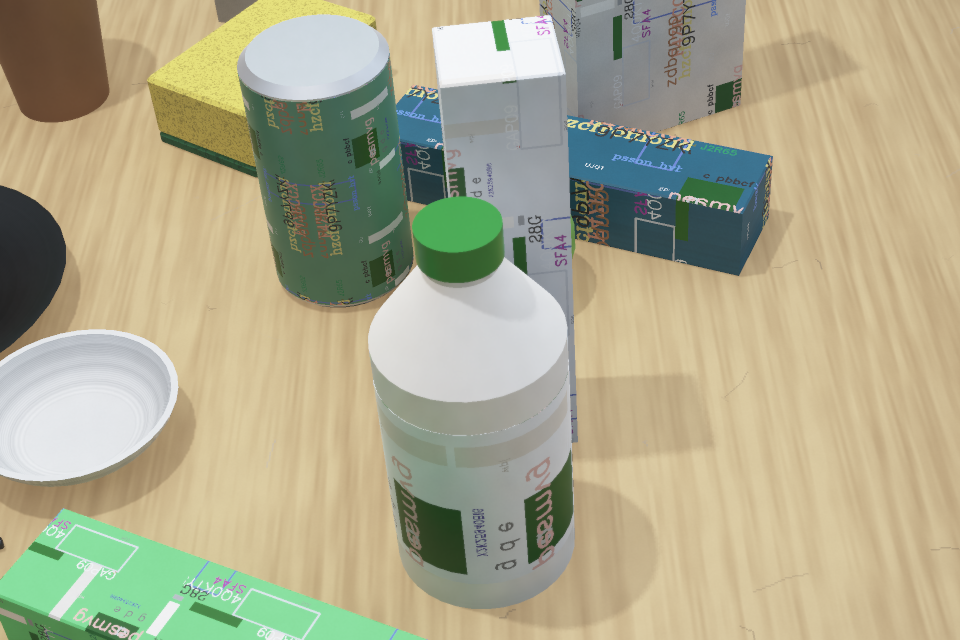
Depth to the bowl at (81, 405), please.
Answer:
68.9 centimetres
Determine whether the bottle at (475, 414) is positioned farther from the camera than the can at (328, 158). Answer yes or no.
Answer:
No
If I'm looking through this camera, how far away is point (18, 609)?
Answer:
57.0 centimetres
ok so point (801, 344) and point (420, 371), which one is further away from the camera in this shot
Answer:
Point (801, 344)
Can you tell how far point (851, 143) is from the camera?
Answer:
80.5 centimetres
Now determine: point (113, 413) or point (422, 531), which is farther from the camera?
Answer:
Point (113, 413)
